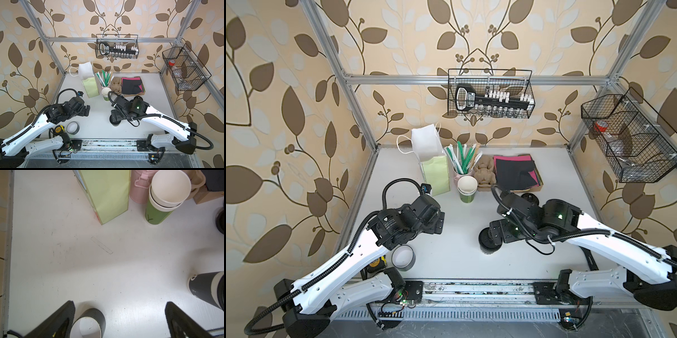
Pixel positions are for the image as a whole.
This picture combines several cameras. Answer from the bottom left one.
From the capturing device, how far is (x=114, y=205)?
27.7 centimetres

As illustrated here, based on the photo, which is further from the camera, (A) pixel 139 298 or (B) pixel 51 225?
(B) pixel 51 225

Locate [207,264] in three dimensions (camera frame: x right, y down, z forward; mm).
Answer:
(307, 33, 274)

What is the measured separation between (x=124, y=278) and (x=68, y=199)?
1.131 feet

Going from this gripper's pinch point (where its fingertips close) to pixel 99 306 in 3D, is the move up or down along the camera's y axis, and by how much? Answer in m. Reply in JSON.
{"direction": "down", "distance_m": 0.100}

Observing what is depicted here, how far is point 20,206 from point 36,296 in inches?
12.56

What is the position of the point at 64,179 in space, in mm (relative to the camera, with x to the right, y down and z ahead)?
(-187, -279, 392)

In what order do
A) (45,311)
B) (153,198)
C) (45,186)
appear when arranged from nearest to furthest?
(153,198) → (45,311) → (45,186)

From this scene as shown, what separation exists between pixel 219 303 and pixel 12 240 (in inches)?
24.05

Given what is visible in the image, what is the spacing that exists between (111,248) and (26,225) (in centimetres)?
32.3

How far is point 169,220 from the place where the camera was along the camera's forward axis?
1.029 feet

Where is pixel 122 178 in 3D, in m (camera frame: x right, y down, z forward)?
(0.024, -0.160, 0.211)

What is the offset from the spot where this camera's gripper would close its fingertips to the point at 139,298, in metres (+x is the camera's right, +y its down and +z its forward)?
(0.078, 0.079, 0.189)

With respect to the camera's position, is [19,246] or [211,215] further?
[19,246]

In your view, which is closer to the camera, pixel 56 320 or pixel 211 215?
pixel 56 320

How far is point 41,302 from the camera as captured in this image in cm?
31.5

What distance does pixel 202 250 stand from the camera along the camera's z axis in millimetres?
284

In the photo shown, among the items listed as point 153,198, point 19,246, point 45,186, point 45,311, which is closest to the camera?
point 153,198

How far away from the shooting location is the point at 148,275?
11.45 inches

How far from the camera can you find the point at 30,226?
1.208 ft

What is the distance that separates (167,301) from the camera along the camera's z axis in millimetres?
271

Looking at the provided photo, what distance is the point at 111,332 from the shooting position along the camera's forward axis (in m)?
0.276

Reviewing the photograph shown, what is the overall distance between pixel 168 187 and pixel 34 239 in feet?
1.454

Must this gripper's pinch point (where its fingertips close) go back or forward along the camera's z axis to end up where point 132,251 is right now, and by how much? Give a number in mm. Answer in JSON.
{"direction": "forward", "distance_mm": 217}

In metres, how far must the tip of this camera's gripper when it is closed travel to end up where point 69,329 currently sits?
0.049

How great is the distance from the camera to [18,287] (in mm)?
332

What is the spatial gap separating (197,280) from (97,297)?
11.33 inches
